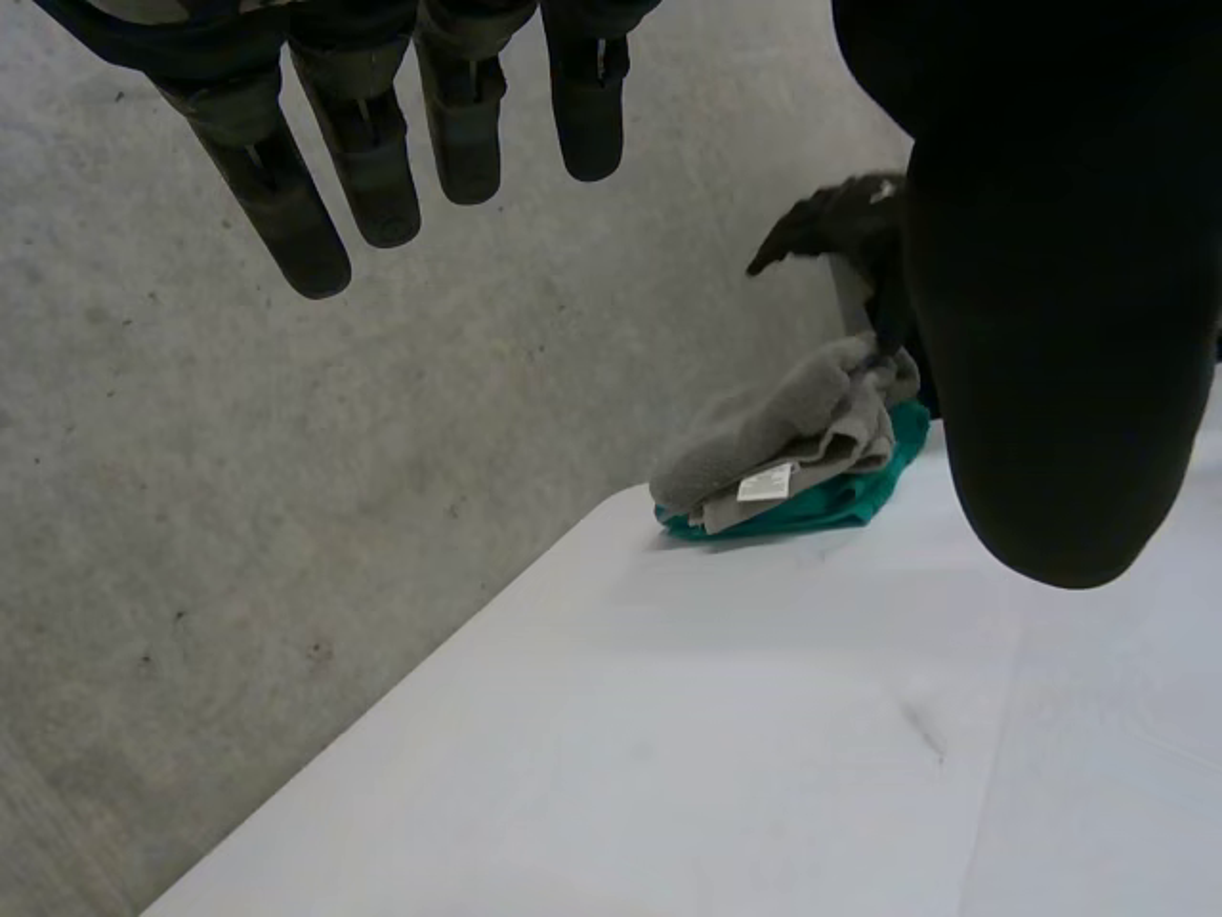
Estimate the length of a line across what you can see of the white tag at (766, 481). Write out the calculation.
Real size: about 4.0 cm
Endpoints: (741, 481), (789, 481)
Size in pixels = 789 - 741 = 48 px
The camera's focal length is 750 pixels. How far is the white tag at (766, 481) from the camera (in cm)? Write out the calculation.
Depth = focal length * real size / size in pixels = 750 * 4.0 / 48 = 62.5 cm
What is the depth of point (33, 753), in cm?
50.9
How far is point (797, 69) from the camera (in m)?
1.705
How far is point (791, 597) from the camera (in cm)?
53.6
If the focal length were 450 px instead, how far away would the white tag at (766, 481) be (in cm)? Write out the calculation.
Depth = focal length * real size / size in pixels = 450 * 4.0 / 48 = 37.5 cm
